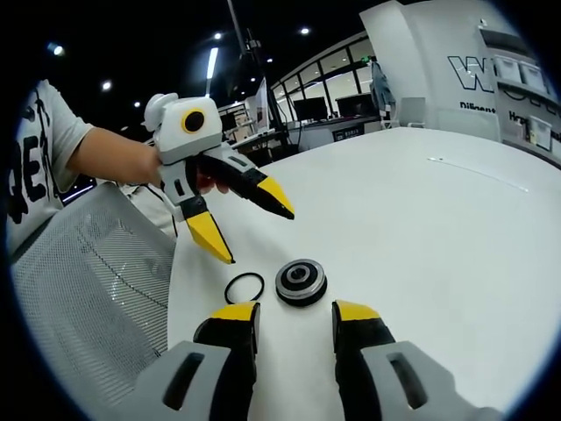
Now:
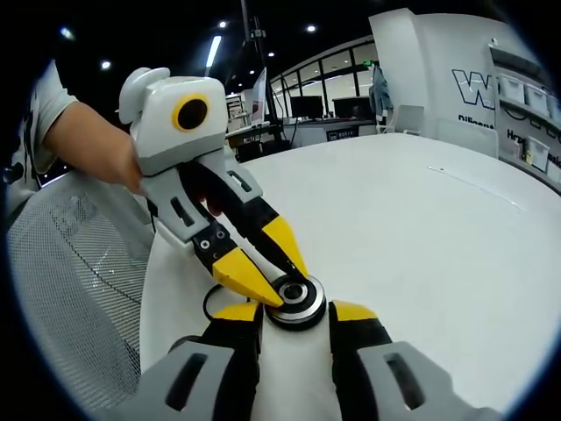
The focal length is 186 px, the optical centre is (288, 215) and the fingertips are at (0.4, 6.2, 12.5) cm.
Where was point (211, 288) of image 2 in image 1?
[230, 281]
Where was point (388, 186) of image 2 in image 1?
[389, 180]
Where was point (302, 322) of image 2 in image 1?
[305, 297]
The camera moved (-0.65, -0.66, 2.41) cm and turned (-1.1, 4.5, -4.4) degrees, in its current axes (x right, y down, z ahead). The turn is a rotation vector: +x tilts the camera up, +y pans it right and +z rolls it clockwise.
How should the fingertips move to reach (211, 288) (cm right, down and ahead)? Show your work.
Same point in image 1: (230, 281)
Lens distortion: too large to triangulate
Depth: about 15.2 cm
Right of the camera: about -7.1 cm
Down from the camera: about 6.8 cm
From the fingertips = (right, down, depth) - fingertips = (-7.1, 6.8, 15.2) - (0.4, 6.2, 12.5) = (-7.5, 0.6, 2.7) cm
Between the fingers? no
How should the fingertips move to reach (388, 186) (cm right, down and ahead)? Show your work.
Same point in image 1: (389, 180)
Lens distortion: too large to triangulate
Depth: about 28.2 cm
Right of the camera: about 17.1 cm
Down from the camera: about -4.9 cm
From the fingertips = (right, down, depth) - fingertips = (17.1, -4.9, 28.2) - (0.4, 6.2, 12.5) = (16.7, -11.1, 15.7) cm
Between the fingers? no
